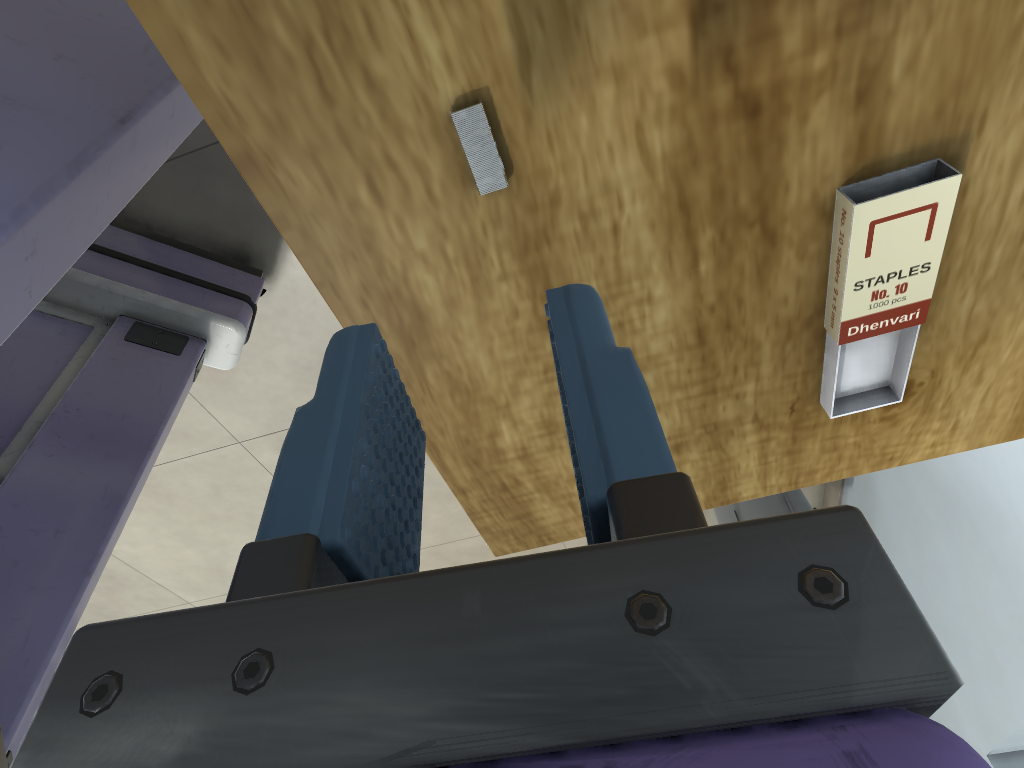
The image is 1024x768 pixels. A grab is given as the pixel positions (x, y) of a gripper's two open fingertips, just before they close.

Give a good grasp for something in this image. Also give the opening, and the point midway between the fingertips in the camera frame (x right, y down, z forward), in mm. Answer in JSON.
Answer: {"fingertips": [[796, 324], [947, 283]], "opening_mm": 54, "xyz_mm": [135, -30, 217]}

